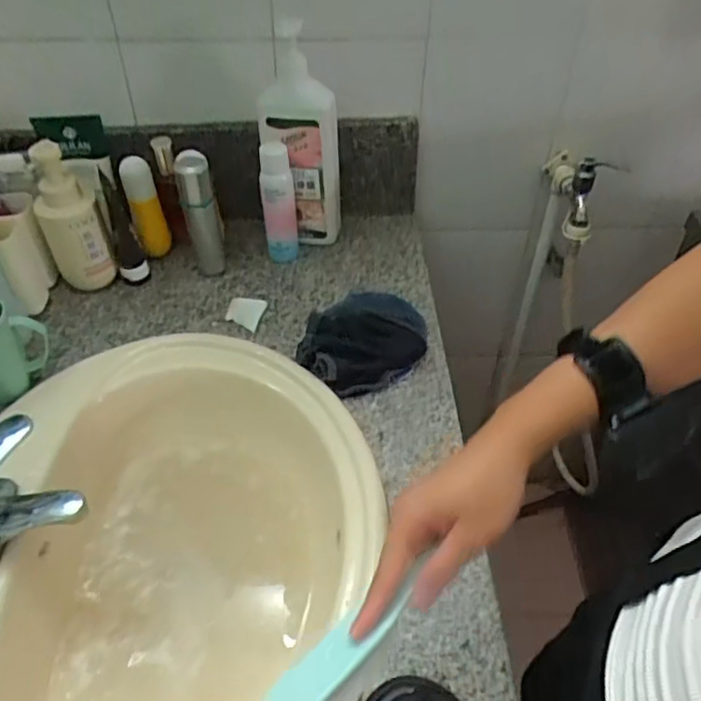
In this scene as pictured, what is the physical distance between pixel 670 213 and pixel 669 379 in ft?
2.349

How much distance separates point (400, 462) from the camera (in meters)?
0.683

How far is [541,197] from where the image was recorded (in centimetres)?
101.7

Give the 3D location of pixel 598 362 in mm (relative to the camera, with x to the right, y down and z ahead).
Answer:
(164, 8, 422)

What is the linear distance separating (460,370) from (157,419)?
74.6 cm

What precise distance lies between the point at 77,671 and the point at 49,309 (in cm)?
45.2

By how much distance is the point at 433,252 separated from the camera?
1.069m

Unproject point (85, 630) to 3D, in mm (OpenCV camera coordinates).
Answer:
(-264, 279, 637)

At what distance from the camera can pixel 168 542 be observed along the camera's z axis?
2.291ft

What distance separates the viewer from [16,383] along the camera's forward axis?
2.414 ft

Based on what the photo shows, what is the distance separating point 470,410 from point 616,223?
570mm

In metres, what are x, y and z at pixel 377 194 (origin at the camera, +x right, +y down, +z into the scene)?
(0.041, -0.239, 0.982)

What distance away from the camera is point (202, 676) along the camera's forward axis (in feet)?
2.008

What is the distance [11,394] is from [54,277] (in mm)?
190

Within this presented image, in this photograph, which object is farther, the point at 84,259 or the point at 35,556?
the point at 84,259

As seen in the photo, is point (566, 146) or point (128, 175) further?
point (566, 146)

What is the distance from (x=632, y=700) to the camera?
356 millimetres

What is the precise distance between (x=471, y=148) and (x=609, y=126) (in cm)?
19.8

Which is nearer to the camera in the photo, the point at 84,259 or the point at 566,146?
the point at 84,259

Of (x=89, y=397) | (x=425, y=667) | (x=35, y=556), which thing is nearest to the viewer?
(x=425, y=667)

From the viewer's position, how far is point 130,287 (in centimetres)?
85.0

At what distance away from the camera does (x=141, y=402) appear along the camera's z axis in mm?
751

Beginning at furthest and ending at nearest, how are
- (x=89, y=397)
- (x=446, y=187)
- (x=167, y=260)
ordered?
(x=446, y=187)
(x=167, y=260)
(x=89, y=397)
